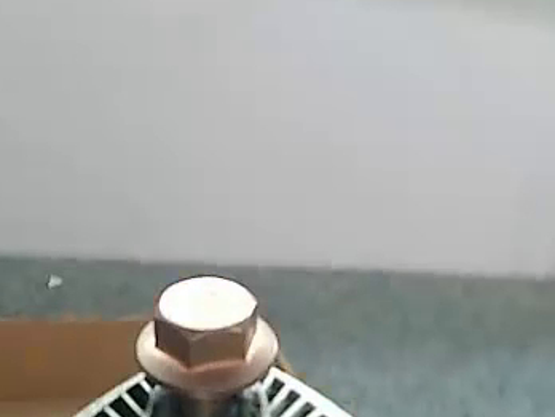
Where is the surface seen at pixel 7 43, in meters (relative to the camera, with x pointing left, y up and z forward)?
(0.157, 0.095, 0.418)

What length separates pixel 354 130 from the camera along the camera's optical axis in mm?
516

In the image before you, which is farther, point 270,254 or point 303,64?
point 270,254

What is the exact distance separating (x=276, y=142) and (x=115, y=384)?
206mm

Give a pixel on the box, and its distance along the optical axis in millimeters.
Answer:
(18, 371), 348 millimeters

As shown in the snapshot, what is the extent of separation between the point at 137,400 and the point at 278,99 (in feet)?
1.261

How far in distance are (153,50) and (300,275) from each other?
0.202m

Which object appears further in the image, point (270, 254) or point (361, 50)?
point (270, 254)

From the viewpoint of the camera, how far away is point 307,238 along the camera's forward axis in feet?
1.794

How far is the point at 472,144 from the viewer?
552 mm

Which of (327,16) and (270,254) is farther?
(270,254)

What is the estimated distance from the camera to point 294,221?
21.09 inches

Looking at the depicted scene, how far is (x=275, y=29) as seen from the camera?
464 millimetres

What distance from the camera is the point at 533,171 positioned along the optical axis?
1.910 feet

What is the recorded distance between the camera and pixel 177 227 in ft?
1.668

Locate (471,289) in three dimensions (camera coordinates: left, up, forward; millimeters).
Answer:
(-157, -67, 595)

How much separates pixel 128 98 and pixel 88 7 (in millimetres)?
59

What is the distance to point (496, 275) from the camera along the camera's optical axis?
2.041 feet
